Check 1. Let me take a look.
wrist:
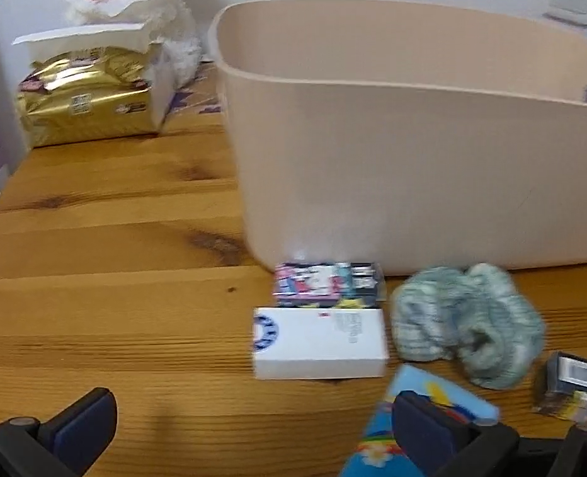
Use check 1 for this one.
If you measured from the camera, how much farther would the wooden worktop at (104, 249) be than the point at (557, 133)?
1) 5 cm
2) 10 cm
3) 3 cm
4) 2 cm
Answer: 2
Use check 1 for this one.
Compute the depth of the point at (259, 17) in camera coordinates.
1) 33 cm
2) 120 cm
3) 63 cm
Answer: 1
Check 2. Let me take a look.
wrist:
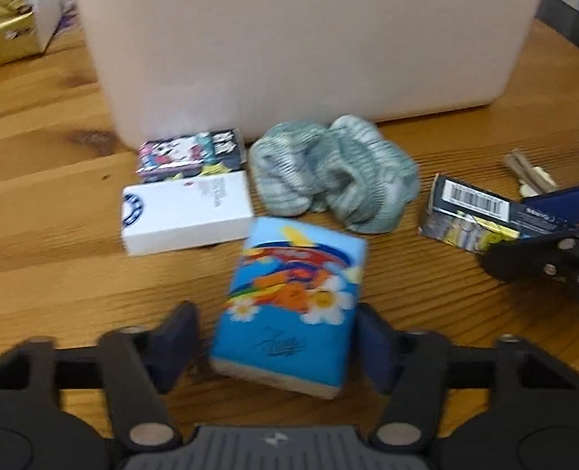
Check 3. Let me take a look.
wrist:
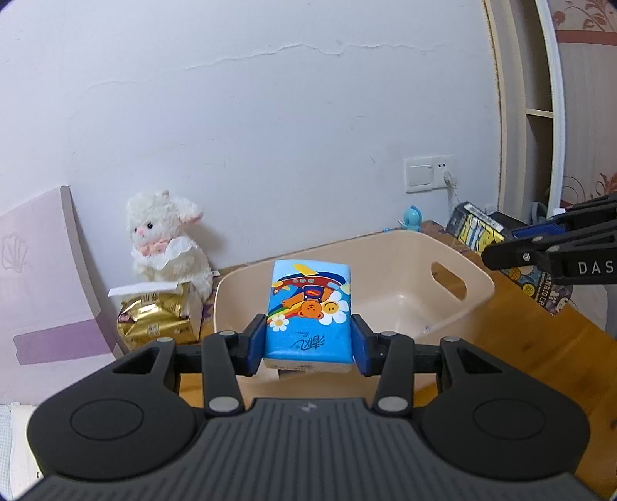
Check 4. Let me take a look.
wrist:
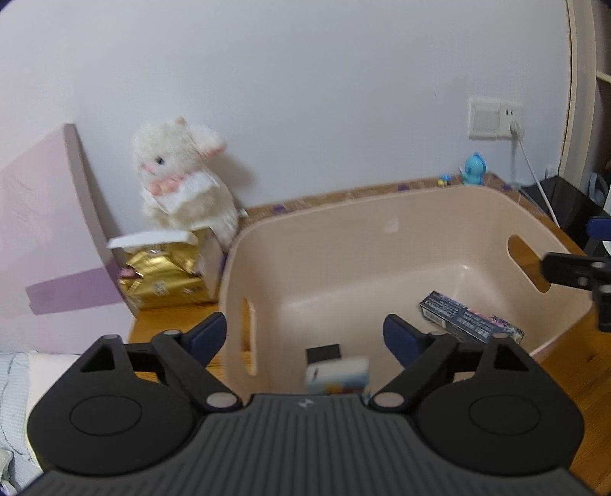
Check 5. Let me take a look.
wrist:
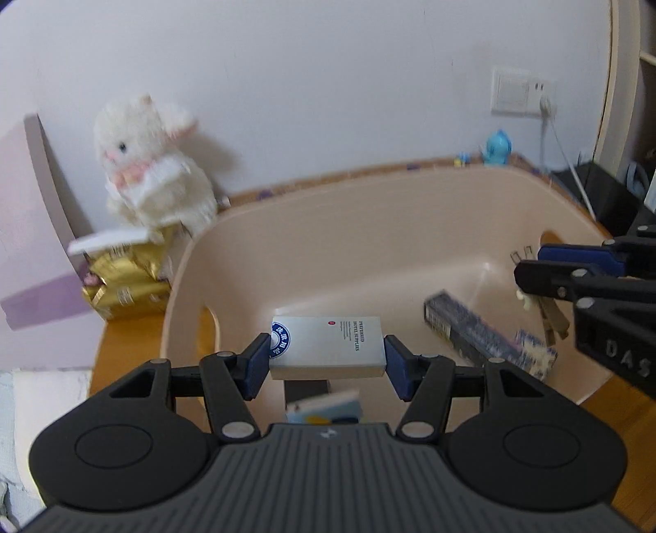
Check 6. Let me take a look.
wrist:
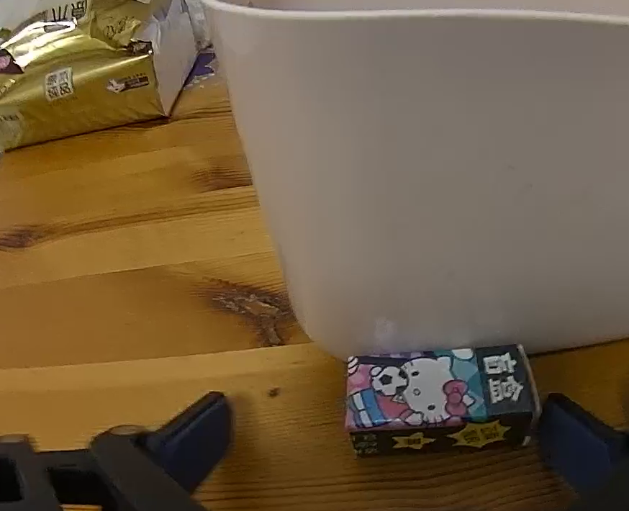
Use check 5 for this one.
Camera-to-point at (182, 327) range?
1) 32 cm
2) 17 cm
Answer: 2
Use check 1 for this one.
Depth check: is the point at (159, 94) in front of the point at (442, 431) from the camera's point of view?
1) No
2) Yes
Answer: 1
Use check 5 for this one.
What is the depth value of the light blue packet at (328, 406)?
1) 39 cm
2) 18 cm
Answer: 2
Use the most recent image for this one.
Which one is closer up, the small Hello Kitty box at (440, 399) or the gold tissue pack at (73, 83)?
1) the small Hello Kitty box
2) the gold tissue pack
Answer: 1
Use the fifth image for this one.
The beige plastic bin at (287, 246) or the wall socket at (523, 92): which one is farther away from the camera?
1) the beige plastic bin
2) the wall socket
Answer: 2
